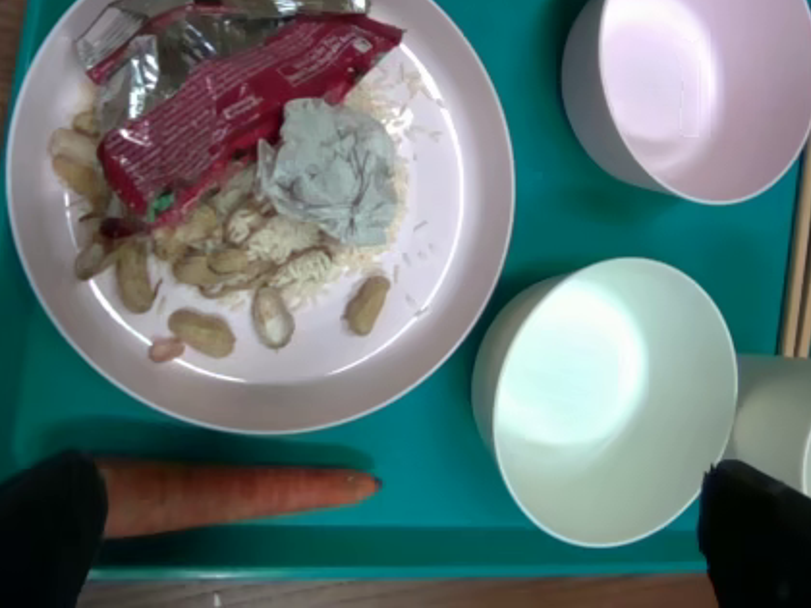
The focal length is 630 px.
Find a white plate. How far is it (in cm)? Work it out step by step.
Pixel: (300, 388)
Endpoints: (8, 180), (512, 180)
Apparent size = 512 - 8 = 504 px
Physical size: about 18.4 cm
Depth = focal length * physical size / apparent size = 630 * 18.4 / 504 = 23.0 cm
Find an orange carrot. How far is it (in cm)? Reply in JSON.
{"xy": [167, 495], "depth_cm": 22.2}
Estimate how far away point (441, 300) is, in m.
0.268
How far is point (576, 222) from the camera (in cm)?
29.8
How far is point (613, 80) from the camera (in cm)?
29.6
